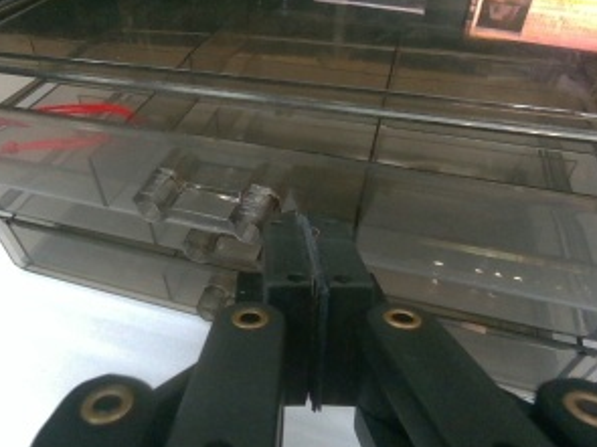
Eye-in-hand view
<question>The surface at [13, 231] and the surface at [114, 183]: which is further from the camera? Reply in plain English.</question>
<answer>Probably the surface at [13, 231].</answer>
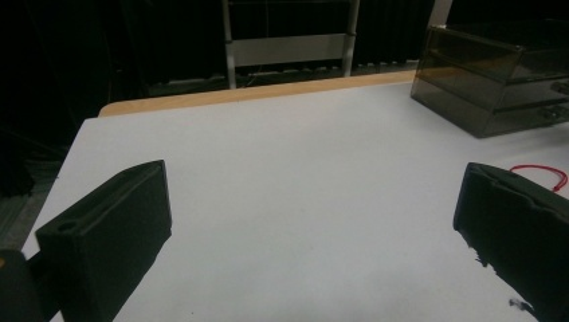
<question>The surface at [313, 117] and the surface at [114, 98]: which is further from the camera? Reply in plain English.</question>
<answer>Probably the surface at [114, 98].</answer>
